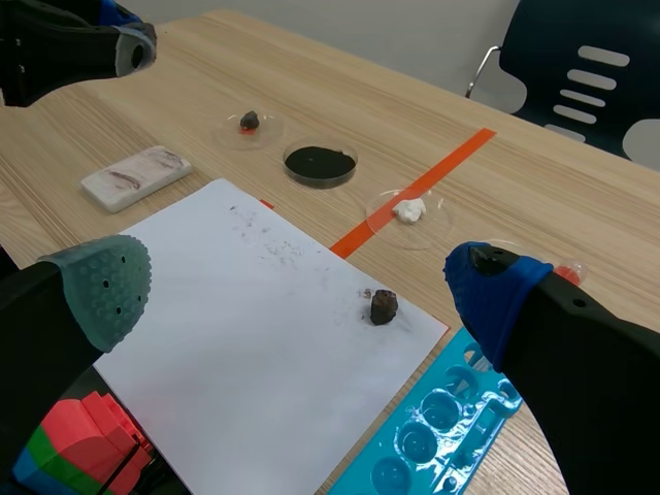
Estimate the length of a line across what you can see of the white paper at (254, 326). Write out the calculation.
Physical span ≈ 21.9 cm
Opposite edges: (167, 458), (313, 239)
Apparent span = sqrt((313 - 167)^2 + (458 - 239)^2) = 263 px
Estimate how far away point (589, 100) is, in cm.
104.5
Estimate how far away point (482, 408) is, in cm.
27.4
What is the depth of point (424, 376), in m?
0.29
